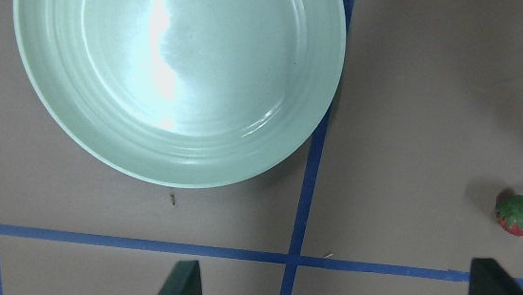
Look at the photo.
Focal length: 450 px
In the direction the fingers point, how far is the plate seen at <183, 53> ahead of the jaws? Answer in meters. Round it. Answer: 0.15
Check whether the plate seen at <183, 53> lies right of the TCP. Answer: No.
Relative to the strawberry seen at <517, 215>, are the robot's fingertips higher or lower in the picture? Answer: Lower.
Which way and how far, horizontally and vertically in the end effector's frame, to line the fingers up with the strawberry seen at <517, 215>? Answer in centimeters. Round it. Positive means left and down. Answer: (-15, 4)
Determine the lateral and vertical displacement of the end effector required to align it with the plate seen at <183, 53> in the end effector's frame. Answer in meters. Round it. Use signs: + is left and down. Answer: (0.09, -0.08)
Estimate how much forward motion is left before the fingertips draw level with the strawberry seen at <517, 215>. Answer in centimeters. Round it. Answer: 18
